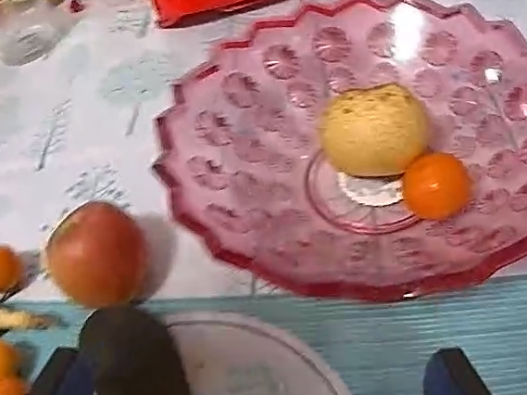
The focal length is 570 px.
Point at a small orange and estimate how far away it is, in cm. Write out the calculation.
Location: (438, 184)
Endpoints: (436, 152), (436, 219)
Apparent span = 219 - 152 = 67 px
Physical span ≈ 4.2 cm
Depth = focal length * physical span / apparent span = 570 * 4.2 / 67 = 35.7 cm
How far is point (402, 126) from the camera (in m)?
0.347
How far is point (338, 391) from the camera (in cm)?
30.2
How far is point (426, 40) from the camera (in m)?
0.415
